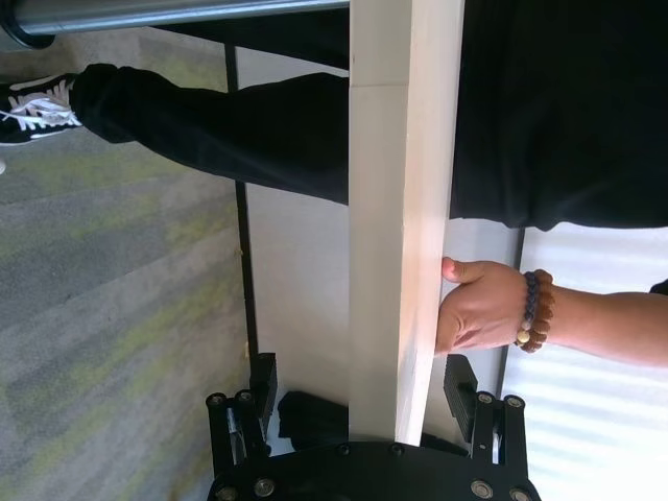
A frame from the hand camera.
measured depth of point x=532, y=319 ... 37.7 cm
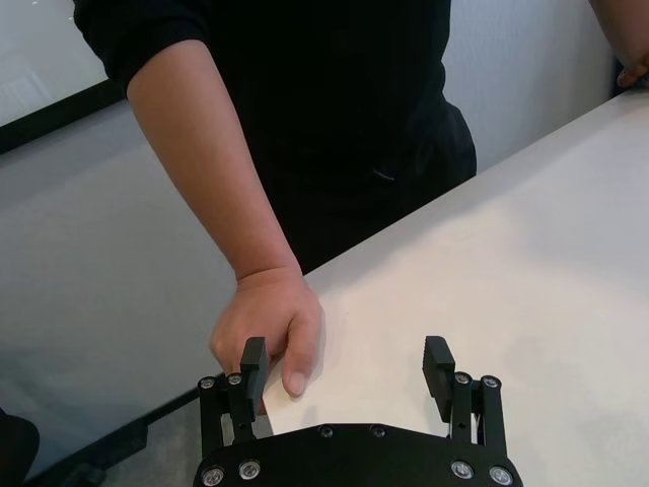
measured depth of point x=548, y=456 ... 18.8 cm
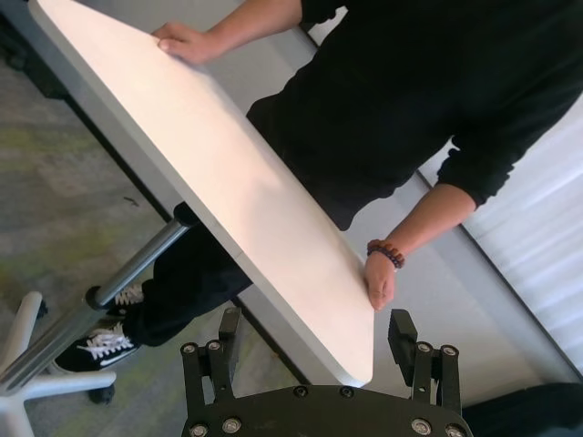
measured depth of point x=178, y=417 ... 108.4 cm
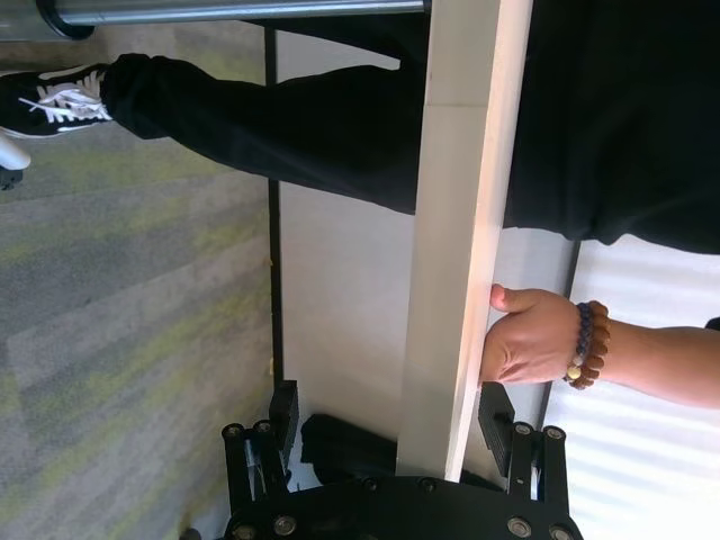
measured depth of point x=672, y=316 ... 125.3 cm
